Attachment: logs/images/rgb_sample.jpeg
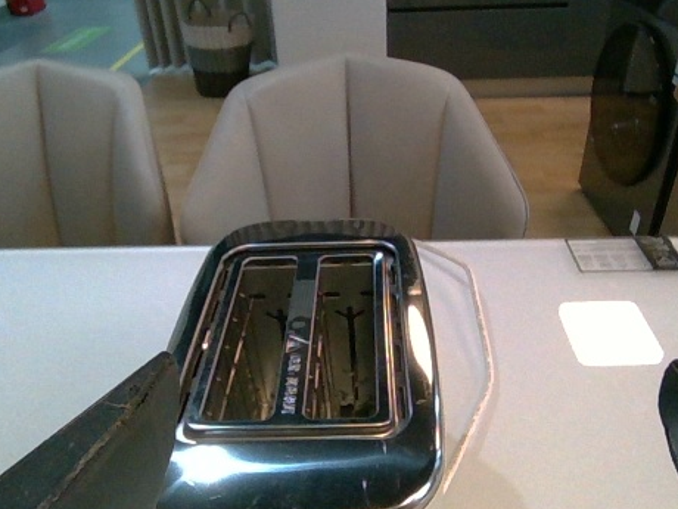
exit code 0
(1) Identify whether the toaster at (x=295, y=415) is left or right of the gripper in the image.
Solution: Horizontally, the toaster at (x=295, y=415) is offset from the gripper to the left.
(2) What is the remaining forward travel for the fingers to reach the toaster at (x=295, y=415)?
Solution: Counting only the direction the gripper points, the toaster at (x=295, y=415) is ahead of the jaw tips by 14 cm.
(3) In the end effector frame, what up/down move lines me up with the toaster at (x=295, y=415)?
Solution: Measured in the wrist cam image, the toaster at (x=295, y=415)'s vertical distance from the end effector's aim line is 15 cm down.
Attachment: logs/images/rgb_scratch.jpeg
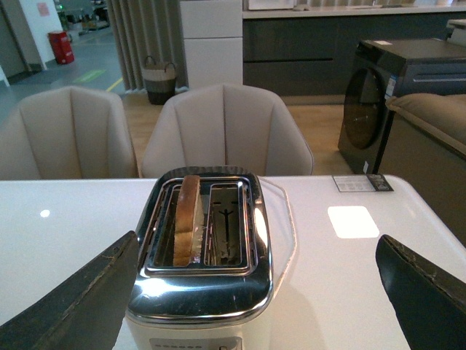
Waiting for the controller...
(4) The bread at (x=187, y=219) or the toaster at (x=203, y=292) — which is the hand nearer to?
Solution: Of the bread at (x=187, y=219) and the toaster at (x=203, y=292), the fingers are closer to the toaster.
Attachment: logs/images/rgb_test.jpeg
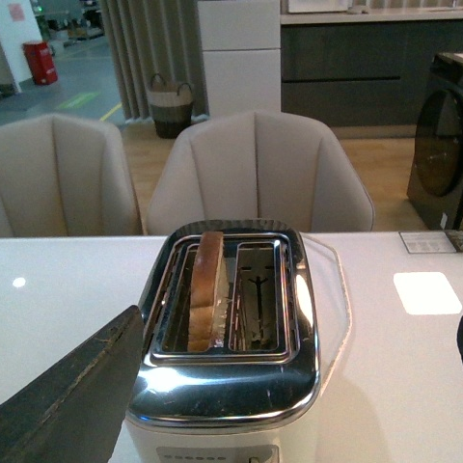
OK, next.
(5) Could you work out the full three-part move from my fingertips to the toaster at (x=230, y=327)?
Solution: I can touch the toaster at (x=230, y=327) with my fingertips by moving 4 cm left, 15 cm down and 16 cm forward.
